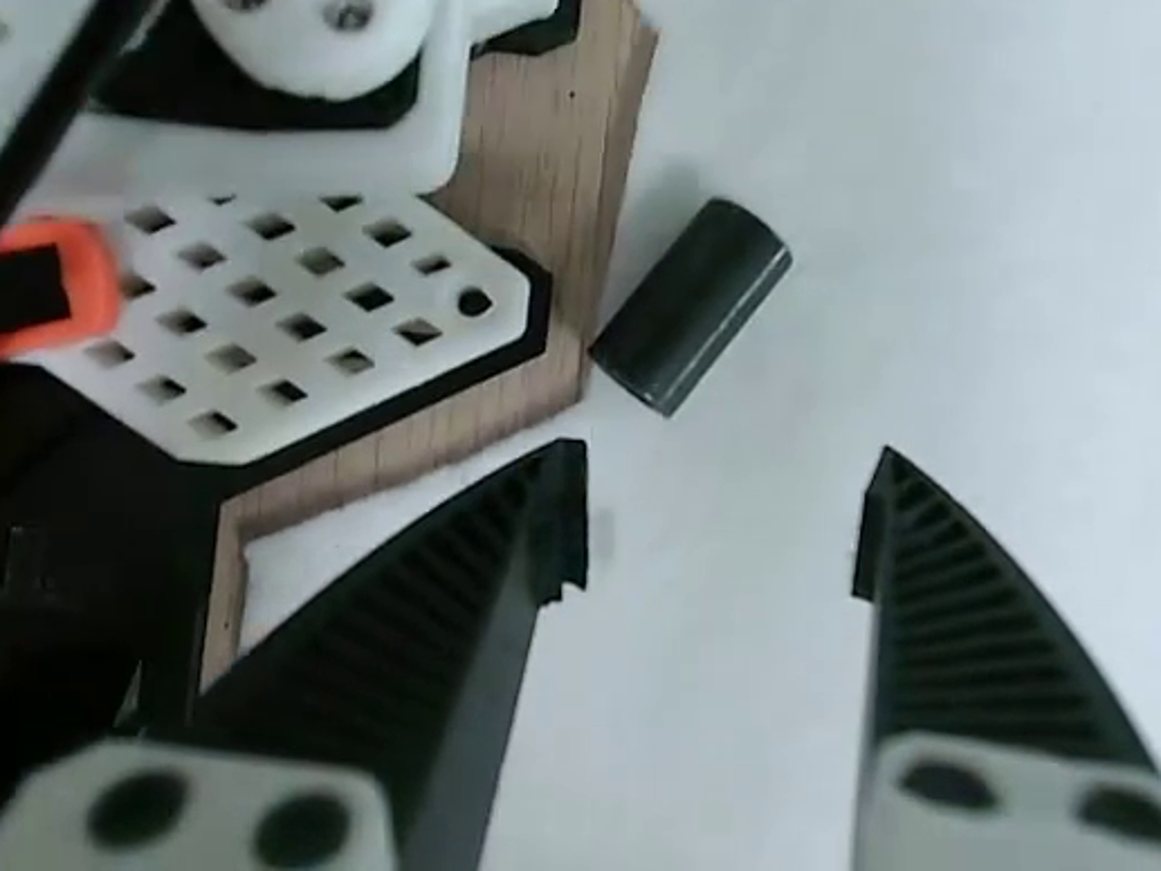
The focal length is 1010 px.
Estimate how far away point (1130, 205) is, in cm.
19.0
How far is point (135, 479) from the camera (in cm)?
16.1
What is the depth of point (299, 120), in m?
0.109
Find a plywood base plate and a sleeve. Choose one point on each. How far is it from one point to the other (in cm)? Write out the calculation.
Plywood base plate: at (571, 156), depth ≈ 17.7 cm
Sleeve: at (690, 306), depth ≈ 16.2 cm
Difference across the image ≈ 3.3 cm
Depth difference = 17.7 − 16.2 = 1.5 cm
Straight-line distance = √(difference across the image² + depth difference²) = √(3.3² + 1.5²) = 3.6 cm
